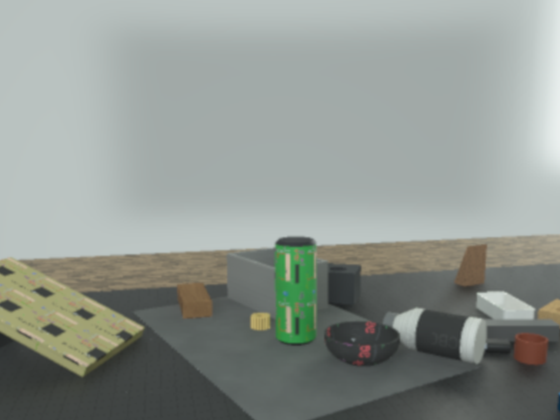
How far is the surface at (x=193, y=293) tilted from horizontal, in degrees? 0°.
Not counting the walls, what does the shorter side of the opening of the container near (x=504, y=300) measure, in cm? 4 centimetres.
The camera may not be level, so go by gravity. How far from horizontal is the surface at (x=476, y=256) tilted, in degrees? 90°.
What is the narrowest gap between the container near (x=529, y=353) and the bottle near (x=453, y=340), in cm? 3 centimetres.
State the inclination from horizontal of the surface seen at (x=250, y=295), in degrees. 90°.
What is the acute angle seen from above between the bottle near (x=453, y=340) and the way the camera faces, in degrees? 55°.
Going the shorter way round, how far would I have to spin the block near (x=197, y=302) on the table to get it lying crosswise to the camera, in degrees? 76°.
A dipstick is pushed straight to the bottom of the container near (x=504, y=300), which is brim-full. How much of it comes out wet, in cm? 2 centimetres.
